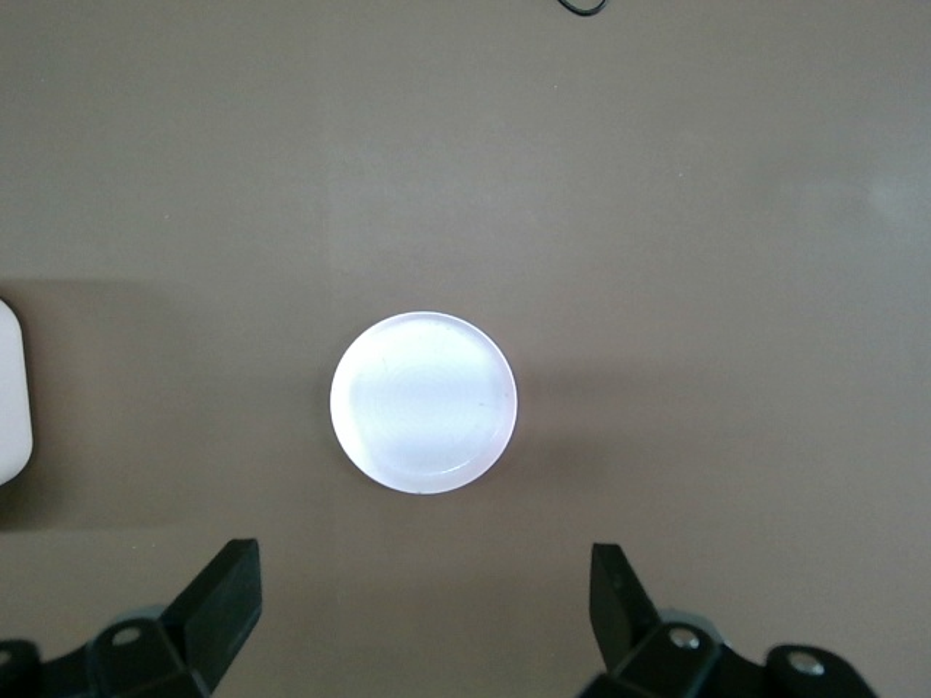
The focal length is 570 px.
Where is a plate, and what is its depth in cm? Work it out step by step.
Position in the image: (425, 391)
Opposite edges: (330, 402), (517, 402)
Apparent span = 517 − 330 = 187 px
Physical span ≈ 18.6 cm
Depth = focal length × physical span / apparent span = 570 × 18.6 / 187 = 56.7 cm
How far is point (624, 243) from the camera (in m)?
0.56
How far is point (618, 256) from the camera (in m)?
0.56
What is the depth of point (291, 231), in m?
0.55
